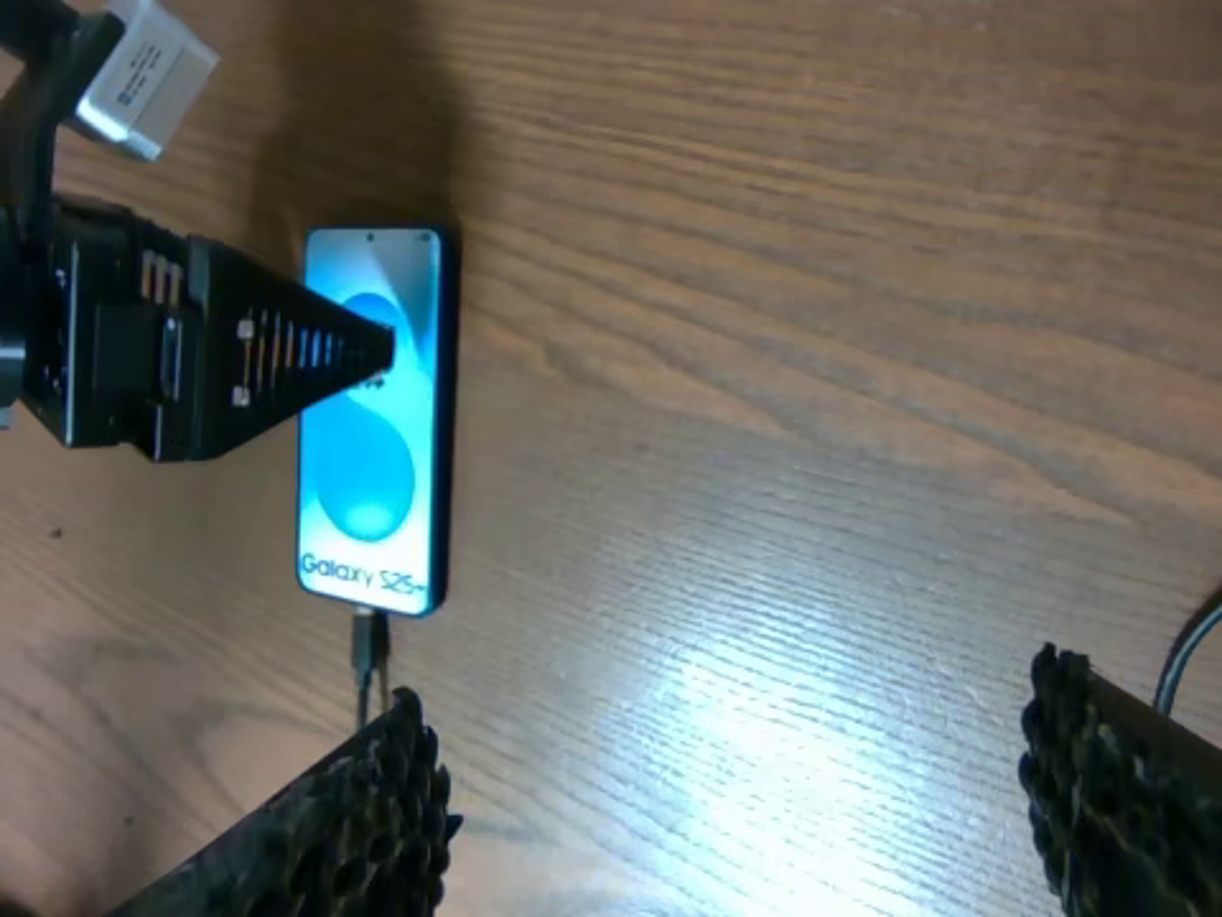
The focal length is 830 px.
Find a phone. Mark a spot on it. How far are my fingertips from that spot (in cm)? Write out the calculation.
Where the fingertips would meet: at (703, 758), depth ≈ 9.5 cm
Phone: at (375, 431), depth ≈ 33.7 cm
Ahead = object depth - fingertip depth = 33.7 - 9.5 = 24.2 cm
Right of the fingertips ≈ -13.5 cm
Down from the fingertips ≈ -4.4 cm
Total distance = √(ahead² + right² + down²) = √(24.2² + (-13.5)² + (-4.4)²) = 28.1 cm
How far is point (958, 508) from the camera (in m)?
0.264
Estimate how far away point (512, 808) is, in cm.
33.5
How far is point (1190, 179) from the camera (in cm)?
23.5
